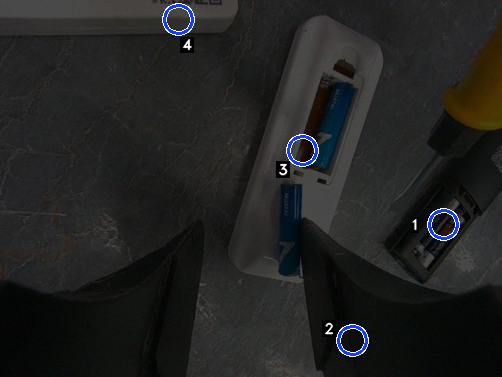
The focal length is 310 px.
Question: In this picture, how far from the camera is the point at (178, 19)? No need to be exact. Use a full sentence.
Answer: The distance from the camera to the point at (178, 19) is 125 mm.

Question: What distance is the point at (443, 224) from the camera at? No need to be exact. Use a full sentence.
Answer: The range from the camera to the point at (443, 224) is 195 mm.

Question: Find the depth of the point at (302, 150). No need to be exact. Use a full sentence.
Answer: The point at (302, 150) lies at roughly 152 mm from the camera.

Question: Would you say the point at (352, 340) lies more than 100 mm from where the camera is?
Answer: no

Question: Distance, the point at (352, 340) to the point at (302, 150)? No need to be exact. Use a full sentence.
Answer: Going straight from the point at (352, 340) to the point at (302, 150) covers 97 mm.

